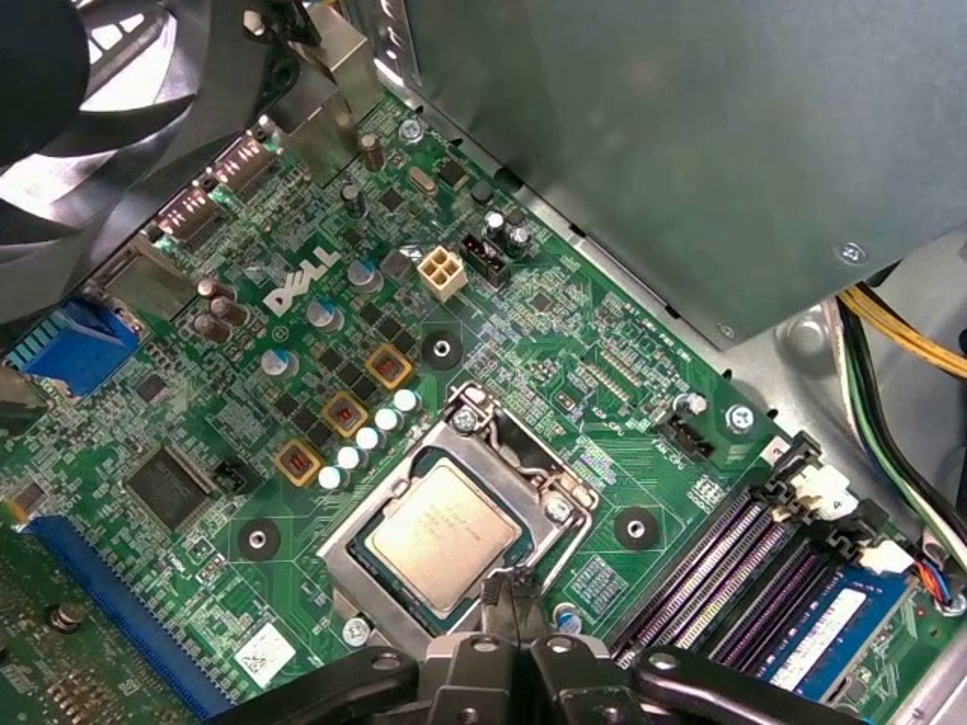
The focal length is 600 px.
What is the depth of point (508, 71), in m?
0.150
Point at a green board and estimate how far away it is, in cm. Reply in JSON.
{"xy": [559, 343], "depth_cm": 17.9}
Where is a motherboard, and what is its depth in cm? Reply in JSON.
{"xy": [337, 399], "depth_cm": 17.1}
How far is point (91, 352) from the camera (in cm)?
16.7
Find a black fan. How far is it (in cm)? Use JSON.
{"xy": [227, 74], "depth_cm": 12.5}
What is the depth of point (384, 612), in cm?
16.2
